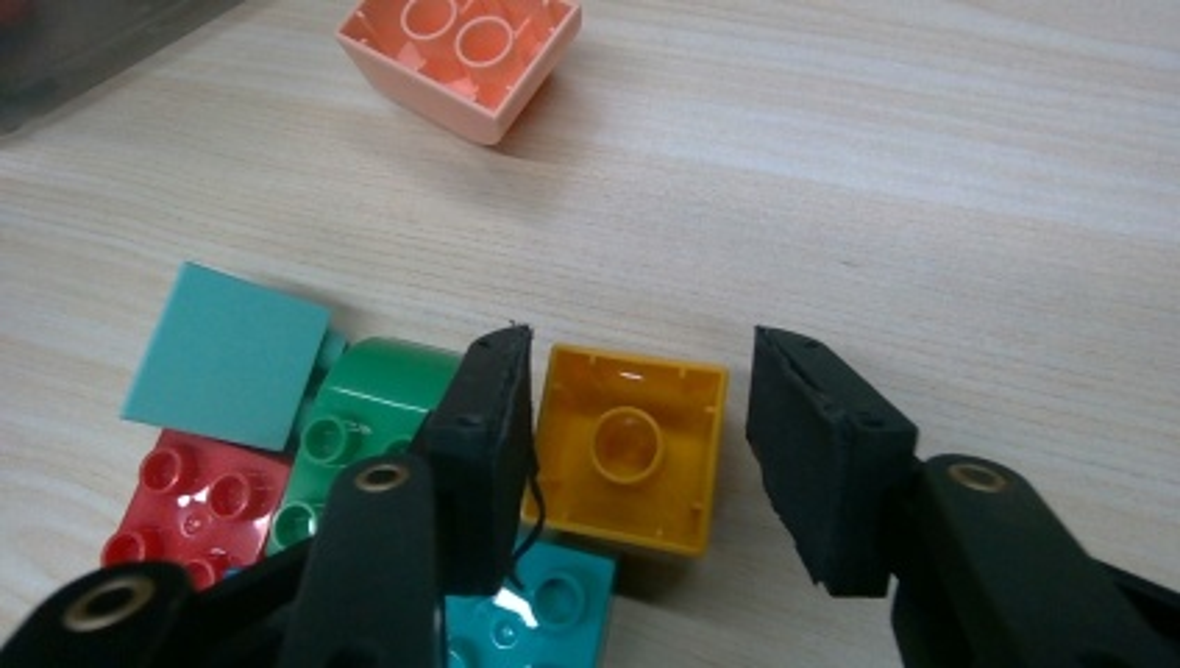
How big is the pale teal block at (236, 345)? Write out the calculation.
True size ≈ 3.1 cm
Endpoints: (203, 435), (258, 286)
Apparent size = √((258 − 203)² + (435 − 286)²) = 159 px
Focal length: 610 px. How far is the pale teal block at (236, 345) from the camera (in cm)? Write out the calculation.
Distance = focal length × true size / apparent size = 610 × 3.1 / 159 = 11.9 cm
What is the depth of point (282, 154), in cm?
16.0
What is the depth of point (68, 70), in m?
0.174
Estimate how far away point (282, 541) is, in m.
0.109
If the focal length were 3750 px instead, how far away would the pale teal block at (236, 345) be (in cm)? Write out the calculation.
Distance = focal length × true size / apparent size = 3750 × 3.1 / 159 = 73.1 cm
